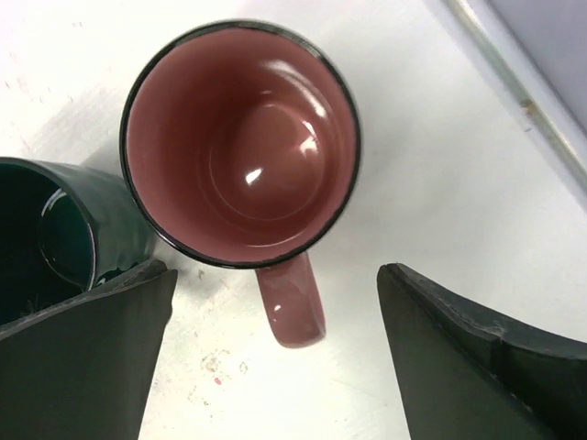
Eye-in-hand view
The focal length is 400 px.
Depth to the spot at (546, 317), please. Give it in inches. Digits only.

10.3

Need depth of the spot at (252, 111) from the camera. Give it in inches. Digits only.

9.6

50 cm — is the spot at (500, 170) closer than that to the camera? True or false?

true

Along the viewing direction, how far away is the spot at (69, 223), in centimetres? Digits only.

25.2

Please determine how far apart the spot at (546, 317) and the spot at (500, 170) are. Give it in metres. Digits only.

0.101

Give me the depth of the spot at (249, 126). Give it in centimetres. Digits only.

24.7

